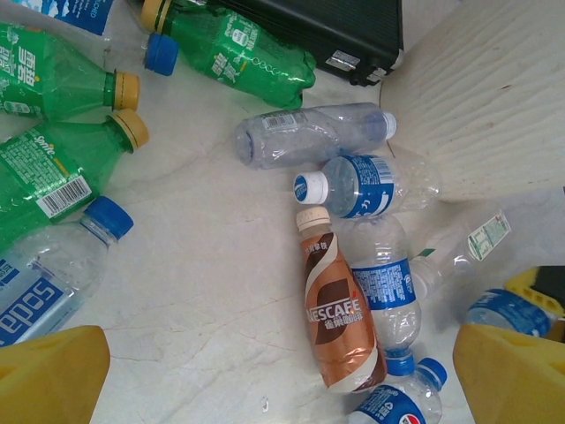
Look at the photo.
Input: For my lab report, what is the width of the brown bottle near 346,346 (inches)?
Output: 2.0 inches wide.
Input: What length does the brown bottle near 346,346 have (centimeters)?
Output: Around 16.2 centimeters long.
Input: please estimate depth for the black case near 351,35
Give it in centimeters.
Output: It's 35.2 centimeters away.
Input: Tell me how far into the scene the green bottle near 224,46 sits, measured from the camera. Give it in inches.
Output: 11.6 inches.
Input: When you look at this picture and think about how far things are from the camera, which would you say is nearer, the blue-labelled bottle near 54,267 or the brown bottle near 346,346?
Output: The blue-labelled bottle sits closer.
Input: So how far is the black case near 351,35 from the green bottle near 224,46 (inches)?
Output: Roughly 5.5 inches in a straight line.
